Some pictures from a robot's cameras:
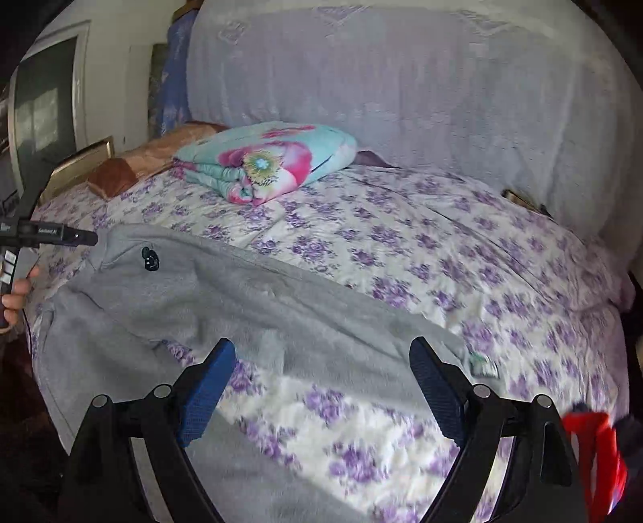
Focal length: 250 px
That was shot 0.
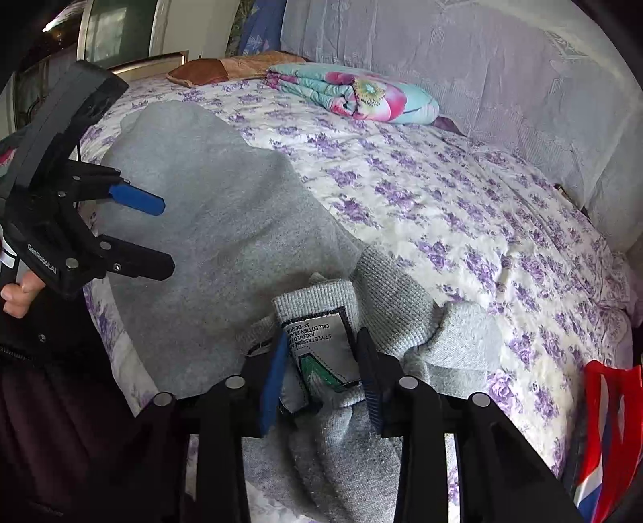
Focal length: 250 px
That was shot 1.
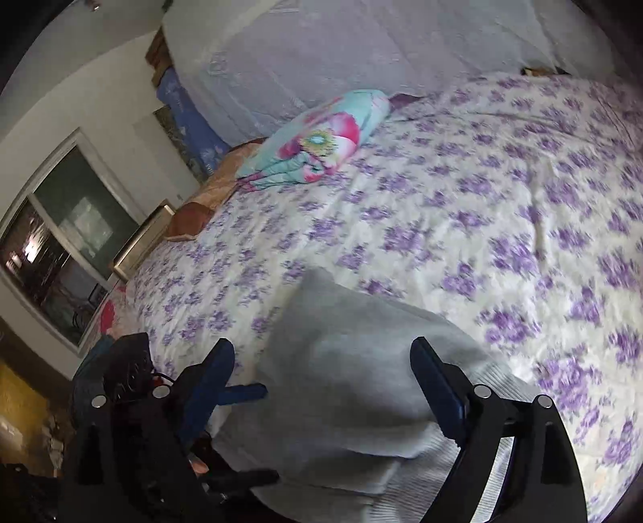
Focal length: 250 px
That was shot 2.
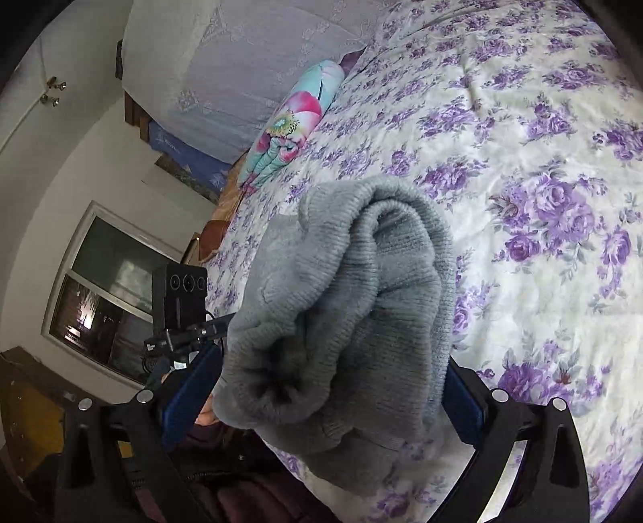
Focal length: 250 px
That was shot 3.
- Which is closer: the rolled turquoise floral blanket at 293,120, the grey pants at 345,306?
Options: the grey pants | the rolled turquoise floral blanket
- the grey pants
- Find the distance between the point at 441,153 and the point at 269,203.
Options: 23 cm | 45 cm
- 45 cm
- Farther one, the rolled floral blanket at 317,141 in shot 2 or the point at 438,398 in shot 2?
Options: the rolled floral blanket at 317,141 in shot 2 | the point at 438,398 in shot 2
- the rolled floral blanket at 317,141 in shot 2
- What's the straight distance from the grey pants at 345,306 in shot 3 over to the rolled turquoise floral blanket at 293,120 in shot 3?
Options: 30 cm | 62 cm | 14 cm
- 62 cm
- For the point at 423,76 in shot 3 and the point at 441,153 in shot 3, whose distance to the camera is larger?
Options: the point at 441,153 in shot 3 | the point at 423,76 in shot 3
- the point at 423,76 in shot 3
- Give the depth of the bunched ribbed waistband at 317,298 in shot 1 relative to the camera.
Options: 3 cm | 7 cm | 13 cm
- 13 cm
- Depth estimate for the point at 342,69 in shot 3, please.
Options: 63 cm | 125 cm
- 63 cm
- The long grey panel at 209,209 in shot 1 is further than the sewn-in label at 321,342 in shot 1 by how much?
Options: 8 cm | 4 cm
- 8 cm
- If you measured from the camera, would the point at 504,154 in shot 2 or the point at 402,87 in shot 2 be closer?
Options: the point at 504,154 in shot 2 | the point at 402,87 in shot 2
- the point at 504,154 in shot 2
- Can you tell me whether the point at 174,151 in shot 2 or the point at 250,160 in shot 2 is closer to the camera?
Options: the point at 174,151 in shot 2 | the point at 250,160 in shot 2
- the point at 250,160 in shot 2
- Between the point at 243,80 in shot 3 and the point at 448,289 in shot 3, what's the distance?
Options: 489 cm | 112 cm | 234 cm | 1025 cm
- 112 cm
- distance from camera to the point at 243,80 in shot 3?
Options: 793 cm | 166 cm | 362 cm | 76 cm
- 76 cm
